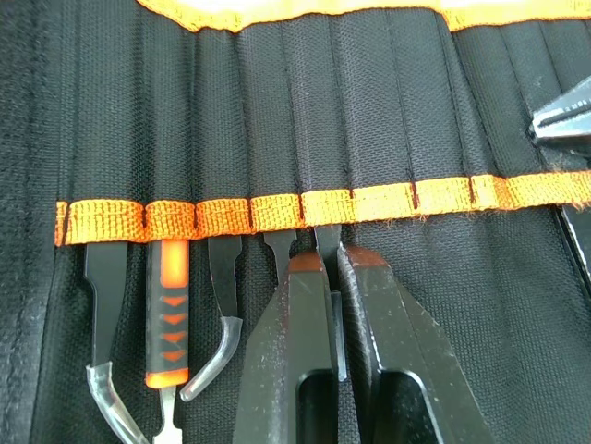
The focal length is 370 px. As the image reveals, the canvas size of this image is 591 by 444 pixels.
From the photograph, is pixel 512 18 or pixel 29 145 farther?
pixel 512 18

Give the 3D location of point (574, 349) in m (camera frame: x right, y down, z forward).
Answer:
(0.079, 0.037, 0.101)

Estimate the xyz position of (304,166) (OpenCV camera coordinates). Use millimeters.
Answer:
(2, -15, 105)

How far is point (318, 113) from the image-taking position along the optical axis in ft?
0.356

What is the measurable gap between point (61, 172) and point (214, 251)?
0.145 ft

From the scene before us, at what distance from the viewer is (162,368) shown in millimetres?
88

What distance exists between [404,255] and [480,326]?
0.092ft

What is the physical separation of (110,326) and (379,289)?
0.212 feet

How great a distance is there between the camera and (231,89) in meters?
0.111

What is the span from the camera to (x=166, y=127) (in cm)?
10.1

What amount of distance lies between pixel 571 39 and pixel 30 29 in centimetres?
16.9

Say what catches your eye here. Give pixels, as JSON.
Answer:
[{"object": "orange slot band", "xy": [276, 211]}]

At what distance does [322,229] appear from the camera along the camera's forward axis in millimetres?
101

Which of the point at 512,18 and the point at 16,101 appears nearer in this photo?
the point at 16,101

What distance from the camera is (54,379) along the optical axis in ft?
0.267

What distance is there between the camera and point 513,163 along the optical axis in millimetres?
111

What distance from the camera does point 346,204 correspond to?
102mm

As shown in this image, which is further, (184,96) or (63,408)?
(184,96)
